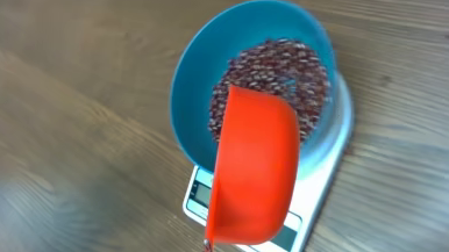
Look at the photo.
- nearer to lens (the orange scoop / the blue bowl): The orange scoop
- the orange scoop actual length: 2.1 in
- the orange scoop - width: 1.1 in
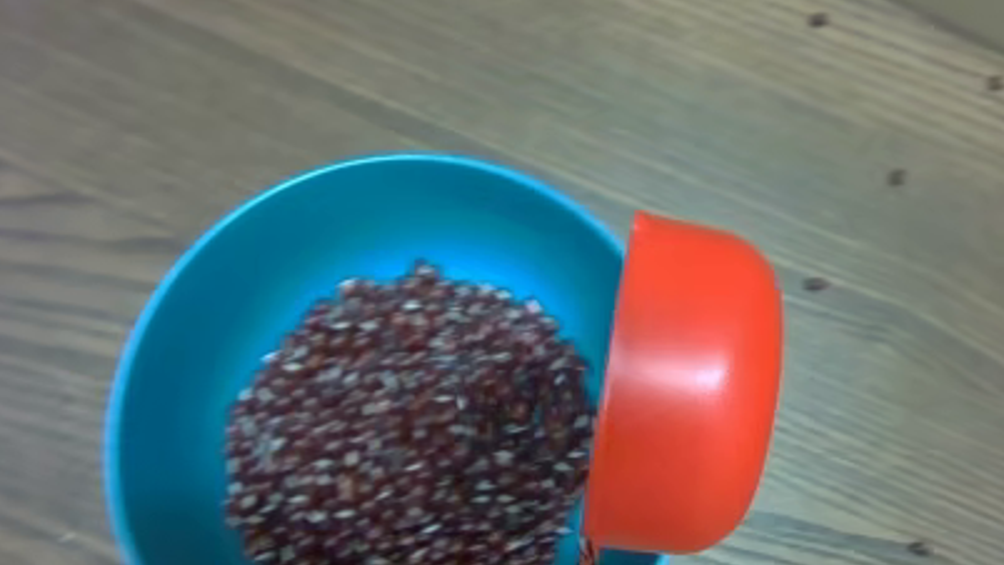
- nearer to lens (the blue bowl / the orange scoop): The orange scoop
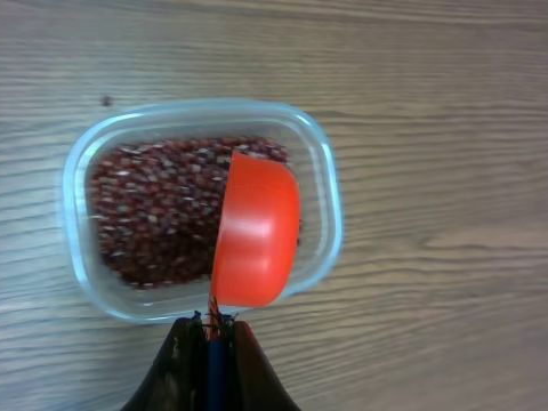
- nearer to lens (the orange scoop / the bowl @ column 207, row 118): The orange scoop
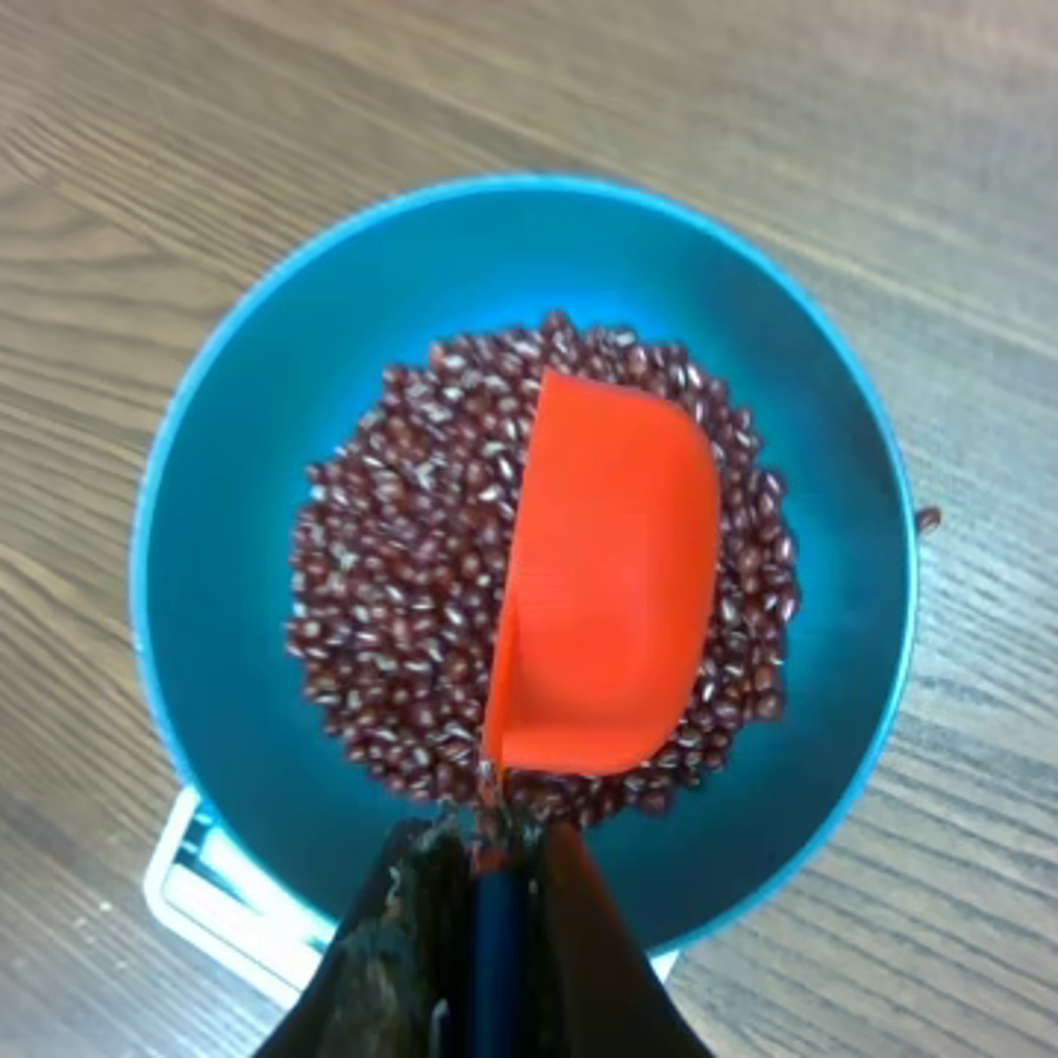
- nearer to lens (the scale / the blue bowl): The blue bowl
